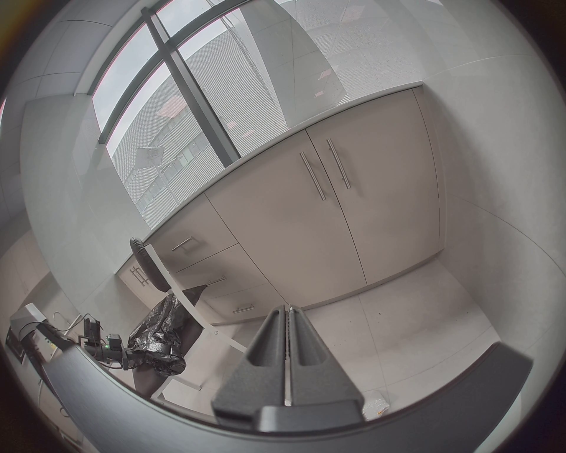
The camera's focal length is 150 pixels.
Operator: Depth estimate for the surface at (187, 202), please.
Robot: Relative to the camera, the surface at (187, 202) sits at a depth of 18.8 in.
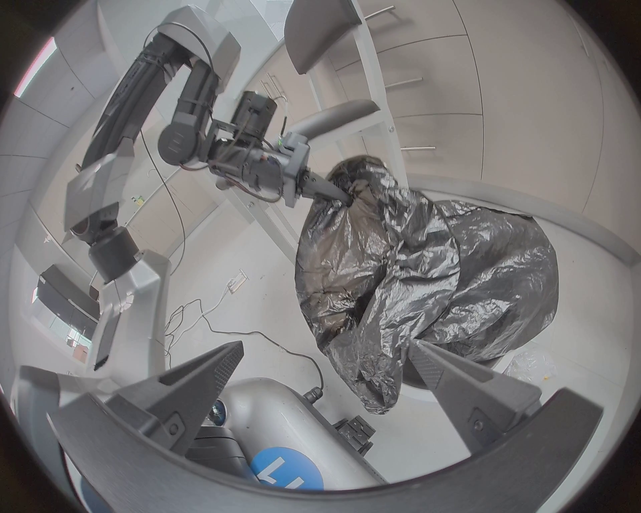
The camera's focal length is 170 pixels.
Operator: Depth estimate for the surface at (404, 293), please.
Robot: Relative to the camera, the surface at (404, 293) sits at a depth of 4.4 in.
